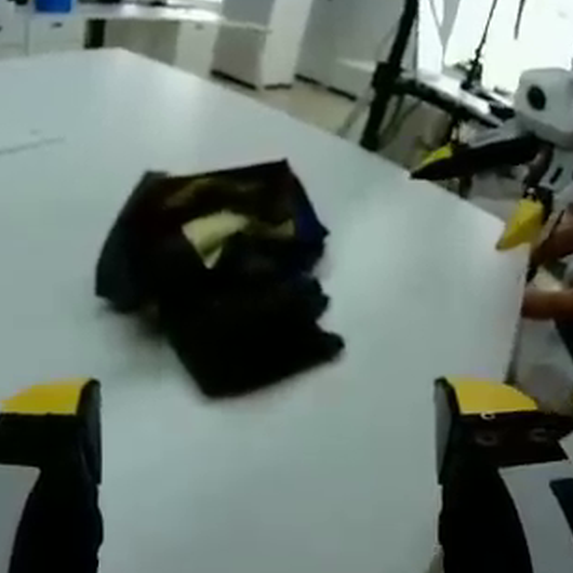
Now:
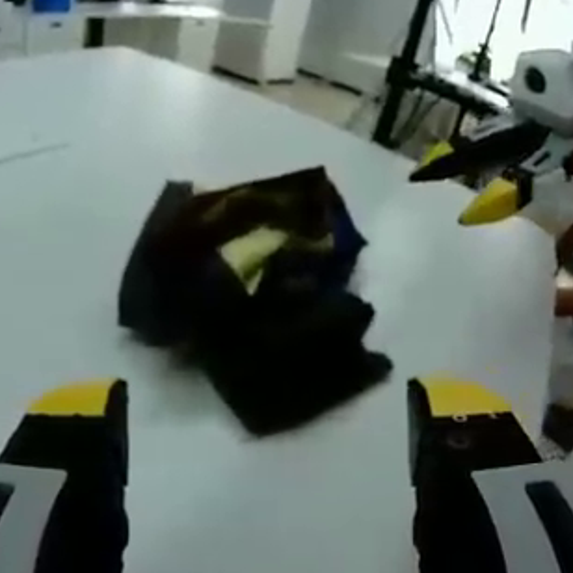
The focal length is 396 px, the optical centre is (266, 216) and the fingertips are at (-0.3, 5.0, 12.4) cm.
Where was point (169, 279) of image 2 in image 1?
[138, 254]
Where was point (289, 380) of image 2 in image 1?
[244, 350]
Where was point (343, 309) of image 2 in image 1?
[301, 293]
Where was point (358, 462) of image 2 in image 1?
[312, 431]
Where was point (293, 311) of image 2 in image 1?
[252, 291]
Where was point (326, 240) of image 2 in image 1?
[286, 227]
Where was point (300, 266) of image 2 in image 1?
[260, 250]
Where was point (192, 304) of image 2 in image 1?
[157, 275]
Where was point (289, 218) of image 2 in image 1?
[250, 204]
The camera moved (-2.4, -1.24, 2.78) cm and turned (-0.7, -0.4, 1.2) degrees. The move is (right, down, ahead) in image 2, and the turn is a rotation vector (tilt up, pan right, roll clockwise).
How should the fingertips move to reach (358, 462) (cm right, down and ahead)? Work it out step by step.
In image 1: (312, 431)
Lens distortion: too large to triangulate
Depth ≈ 18.8 cm
Right of the camera ≈ 5.2 cm
Down from the camera ≈ 13.9 cm
From the fingertips = (right, down, depth) - fingertips = (5.2, 13.9, 18.8) - (-0.3, 5.0, 12.4) = (5.5, 8.9, 6.4) cm
Is that point where the fingertips would close? no
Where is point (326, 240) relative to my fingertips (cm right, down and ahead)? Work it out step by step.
In image 1: (286, 227)
Lens distortion: small
With the camera's turn undone = (286, 227) rotated by (0.7, 0.4, -1.2) degrees = (289, 222)
Parallax in x = 289 - 326 = -37 px
Pixels from centre = 289 - 266 = 23 px
Depth = (focal length × move right - pixels from centre × move ahead) / parallax = (396 × (-2.4) - 23 × 2.78) / (-37) = (-950.4 - 63.94) / (-37) = -1014.34 / (-37) = 27.4 cm
Right of the camera = (x - centre x) × depth / focal length = (326 - 266) × 27.4 / 396 = 4.2 cm
Down from the camera = (y - centre y) × depth / focal length = (240 - 216) × 27.4 / 396 = 1.7 cm
From the fingertips = (right, down, depth) - fingertips = (4.2, 1.7, 27.4) - (-0.3, 5.0, 12.4) = (4.5, -3.3, 15.0) cm
Is that point where the fingertips would close? no
